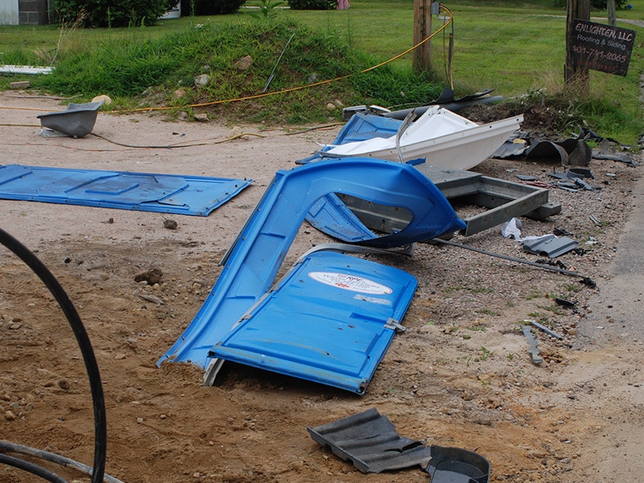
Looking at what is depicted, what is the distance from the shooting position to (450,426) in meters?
3.83

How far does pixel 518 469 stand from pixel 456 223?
244cm

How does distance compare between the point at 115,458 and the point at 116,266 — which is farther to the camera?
the point at 116,266

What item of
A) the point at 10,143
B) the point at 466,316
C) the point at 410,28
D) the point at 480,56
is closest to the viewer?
the point at 466,316

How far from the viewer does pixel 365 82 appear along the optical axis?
12.4 meters

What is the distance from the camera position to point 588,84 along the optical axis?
443 inches

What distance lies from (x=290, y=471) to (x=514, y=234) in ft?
12.9

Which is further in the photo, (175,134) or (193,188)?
(175,134)

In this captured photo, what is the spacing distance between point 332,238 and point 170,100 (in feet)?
20.6

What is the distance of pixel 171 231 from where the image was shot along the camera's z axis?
6.55 metres

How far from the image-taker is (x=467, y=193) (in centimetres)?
755

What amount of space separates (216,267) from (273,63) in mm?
7311

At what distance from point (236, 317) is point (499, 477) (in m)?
1.93

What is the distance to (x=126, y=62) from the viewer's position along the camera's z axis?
43.0 ft

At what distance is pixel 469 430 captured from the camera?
3.80m

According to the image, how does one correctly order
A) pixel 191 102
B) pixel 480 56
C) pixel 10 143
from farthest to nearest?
pixel 480 56 → pixel 191 102 → pixel 10 143

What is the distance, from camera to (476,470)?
3.41 m

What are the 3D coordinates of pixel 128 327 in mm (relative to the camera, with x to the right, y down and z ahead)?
(-1072, 476, 4723)

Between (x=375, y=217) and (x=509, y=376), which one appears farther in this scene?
(x=375, y=217)

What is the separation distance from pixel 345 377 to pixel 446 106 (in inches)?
286

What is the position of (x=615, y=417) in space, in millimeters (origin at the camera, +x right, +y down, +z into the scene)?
(1342, 804, 3938)

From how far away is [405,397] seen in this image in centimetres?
411

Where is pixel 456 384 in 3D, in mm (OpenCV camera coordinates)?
(669, 710, 4253)
